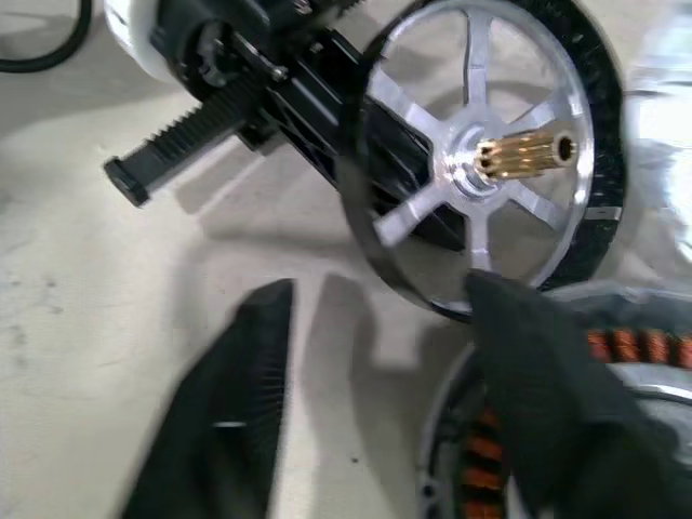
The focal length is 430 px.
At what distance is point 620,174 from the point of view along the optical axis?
5.46 inches

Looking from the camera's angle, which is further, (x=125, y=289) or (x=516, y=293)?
(x=125, y=289)

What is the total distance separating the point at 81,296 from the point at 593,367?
153 mm

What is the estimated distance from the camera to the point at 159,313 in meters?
0.147

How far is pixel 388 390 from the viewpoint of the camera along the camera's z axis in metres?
0.137

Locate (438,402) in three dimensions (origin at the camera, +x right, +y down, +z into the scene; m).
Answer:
(0.027, 0.039, 0.116)

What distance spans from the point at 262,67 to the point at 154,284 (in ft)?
0.268

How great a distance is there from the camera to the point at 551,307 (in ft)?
0.266

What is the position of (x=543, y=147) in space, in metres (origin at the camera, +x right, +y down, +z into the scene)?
(0.052, -0.029, 0.109)

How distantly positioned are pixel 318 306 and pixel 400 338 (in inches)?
1.18

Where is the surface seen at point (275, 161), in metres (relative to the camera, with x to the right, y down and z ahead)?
(-0.026, -0.039, 0.170)

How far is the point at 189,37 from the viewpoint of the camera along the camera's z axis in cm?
12.0

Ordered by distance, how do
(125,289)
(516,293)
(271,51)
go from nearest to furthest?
(516,293)
(271,51)
(125,289)

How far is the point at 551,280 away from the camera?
14.0cm

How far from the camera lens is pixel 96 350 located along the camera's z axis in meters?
0.141

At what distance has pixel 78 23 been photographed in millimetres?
192

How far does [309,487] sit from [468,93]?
12.2 centimetres

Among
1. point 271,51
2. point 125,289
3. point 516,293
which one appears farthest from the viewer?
point 125,289

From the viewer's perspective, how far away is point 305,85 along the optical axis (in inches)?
5.22

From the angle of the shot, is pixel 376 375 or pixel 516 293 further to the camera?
pixel 376 375

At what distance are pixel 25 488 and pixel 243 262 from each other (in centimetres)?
9.0

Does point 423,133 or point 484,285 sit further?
point 423,133
